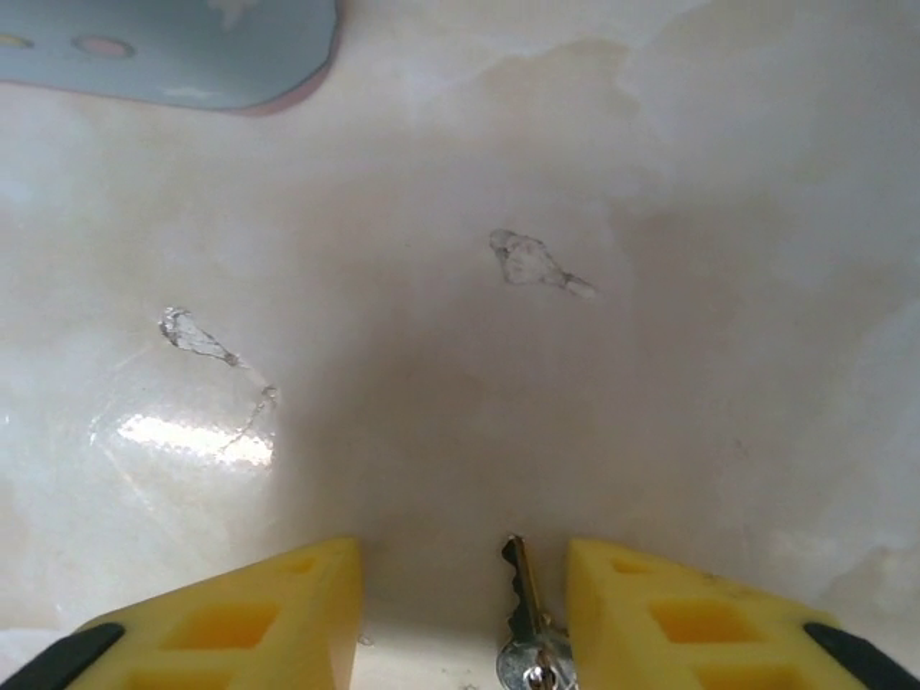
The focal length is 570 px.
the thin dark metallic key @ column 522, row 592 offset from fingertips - 0.010 metres right / 0.005 metres down / 0.002 metres back
